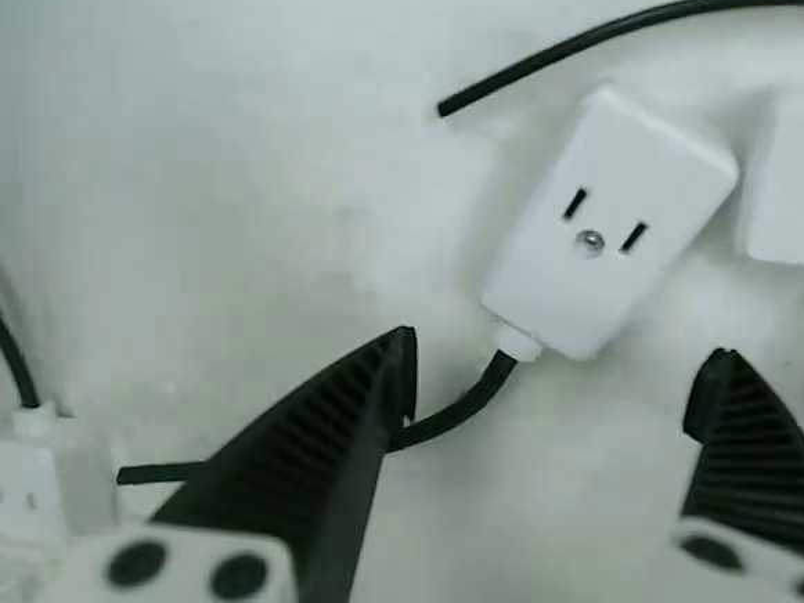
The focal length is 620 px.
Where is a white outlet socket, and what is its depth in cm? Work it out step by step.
Pixel: (609, 223)
Endpoints: (545, 345), (670, 125)
Size in the image = √((670 - 545)² + (345 - 125)²) = 253 px
Real size ≈ 5.4 cm
Distance from the camera = focal length × real size / size in the image = 620 × 5.4 / 253 = 13.2 cm
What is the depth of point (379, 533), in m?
0.188
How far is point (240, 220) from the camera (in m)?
0.170
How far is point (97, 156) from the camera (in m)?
0.176
